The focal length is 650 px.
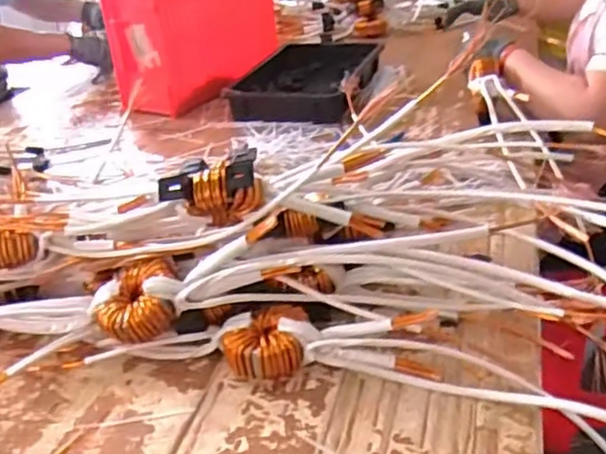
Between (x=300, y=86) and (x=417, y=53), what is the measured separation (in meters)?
0.35

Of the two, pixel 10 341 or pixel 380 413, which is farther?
pixel 10 341

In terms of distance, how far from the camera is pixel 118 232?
727 millimetres

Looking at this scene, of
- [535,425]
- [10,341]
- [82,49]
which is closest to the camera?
[535,425]

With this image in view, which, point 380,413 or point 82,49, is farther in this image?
point 82,49

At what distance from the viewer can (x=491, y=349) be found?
647 millimetres

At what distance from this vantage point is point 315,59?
149.2cm

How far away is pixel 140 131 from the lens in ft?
4.17

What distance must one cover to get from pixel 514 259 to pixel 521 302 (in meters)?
0.16

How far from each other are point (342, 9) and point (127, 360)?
4.382 ft

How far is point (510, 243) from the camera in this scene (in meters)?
0.80

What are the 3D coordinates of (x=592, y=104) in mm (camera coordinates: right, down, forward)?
(455, -193, 1030)

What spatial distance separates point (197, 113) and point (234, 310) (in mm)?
755

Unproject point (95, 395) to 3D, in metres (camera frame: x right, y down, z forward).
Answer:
(-0.210, 0.171, 0.649)

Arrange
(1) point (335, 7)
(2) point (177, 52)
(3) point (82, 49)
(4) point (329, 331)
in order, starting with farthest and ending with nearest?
(1) point (335, 7), (3) point (82, 49), (2) point (177, 52), (4) point (329, 331)

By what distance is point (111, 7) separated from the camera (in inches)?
49.48

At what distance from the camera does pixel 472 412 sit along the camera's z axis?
0.59 meters

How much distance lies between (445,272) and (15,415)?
1.483 feet

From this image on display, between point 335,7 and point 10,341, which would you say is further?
point 335,7

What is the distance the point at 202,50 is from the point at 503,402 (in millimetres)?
999

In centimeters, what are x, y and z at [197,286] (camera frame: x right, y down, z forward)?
(-10.5, 6.0, 64.3)

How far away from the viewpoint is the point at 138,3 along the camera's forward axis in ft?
4.07

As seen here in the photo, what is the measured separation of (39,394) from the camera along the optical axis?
66.1cm
